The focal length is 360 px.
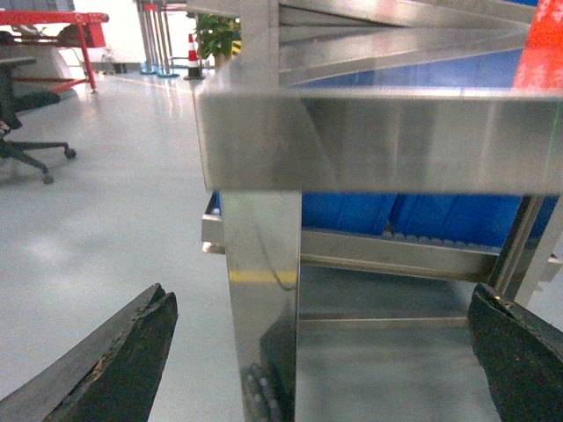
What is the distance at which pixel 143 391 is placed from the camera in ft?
0.274

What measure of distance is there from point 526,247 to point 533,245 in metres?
0.024

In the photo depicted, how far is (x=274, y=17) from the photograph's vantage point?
2.011 feet

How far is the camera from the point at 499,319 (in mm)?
86

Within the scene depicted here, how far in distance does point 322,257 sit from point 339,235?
0.083 m

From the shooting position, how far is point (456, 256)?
3.039ft

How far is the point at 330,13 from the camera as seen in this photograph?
2.281ft

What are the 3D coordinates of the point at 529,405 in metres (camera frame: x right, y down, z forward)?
(0.053, 0.042, 0.077)

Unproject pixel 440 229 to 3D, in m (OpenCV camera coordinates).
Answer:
(0.415, 0.030, 0.959)

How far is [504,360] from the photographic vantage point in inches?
3.32

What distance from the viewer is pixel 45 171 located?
1845mm

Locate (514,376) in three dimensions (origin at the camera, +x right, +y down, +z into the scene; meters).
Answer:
(0.052, 0.037, 0.081)

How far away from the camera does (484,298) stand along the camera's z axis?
0.304 feet

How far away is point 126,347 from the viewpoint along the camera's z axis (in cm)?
7.4

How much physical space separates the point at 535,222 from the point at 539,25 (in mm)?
548
